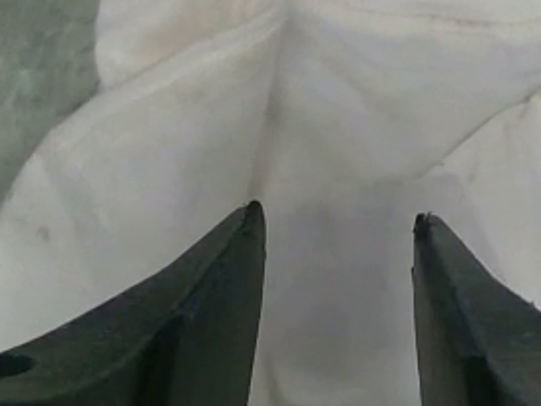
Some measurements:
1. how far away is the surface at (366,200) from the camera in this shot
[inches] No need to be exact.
~10 in
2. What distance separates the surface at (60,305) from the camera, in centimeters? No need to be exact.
~22 cm
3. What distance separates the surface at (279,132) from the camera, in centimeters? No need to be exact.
~24 cm
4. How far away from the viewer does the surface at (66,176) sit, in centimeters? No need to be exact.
~20 cm
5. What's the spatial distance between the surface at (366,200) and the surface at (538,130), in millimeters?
~66 mm
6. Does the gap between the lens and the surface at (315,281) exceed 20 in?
No
